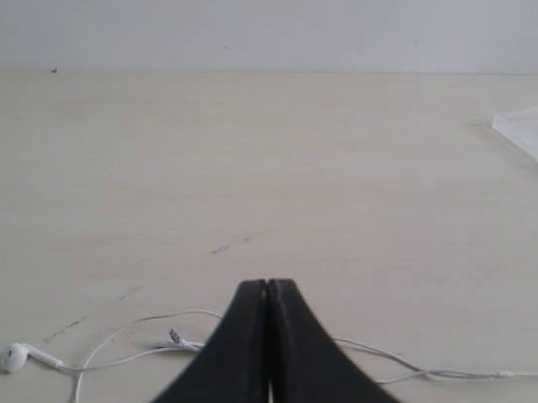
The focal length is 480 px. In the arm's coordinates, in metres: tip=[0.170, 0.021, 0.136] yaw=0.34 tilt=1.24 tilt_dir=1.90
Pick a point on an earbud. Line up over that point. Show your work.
Earbud: pixel (16, 357)
Spot straight below the gripper: below the image
Offset right in the image ≈ -0.140 m
Offset up in the image ≈ 0.090 m
Image right, in the arm's axes = (cos(yaw), sin(yaw)) = (cos(0.34), sin(0.34)) = (0.943, 0.333)
Image up, in the arm's axes = (-sin(yaw), cos(yaw)) = (-0.333, 0.943)
Move = offset right × image right + offset up × image up = -0.140 × (0.943, 0.333) + 0.090 × (-0.333, 0.943) = (-0.162, 0.038) m
Goal = tip + move = (0.170, 0.021) + (-0.162, 0.038) = (0.008, 0.059) m
Length of the move = √((-0.162)² + 0.038²) = 0.166 m
Lined up before the move (within 0.02 m)? 0.166 ≥ 0.02, so no
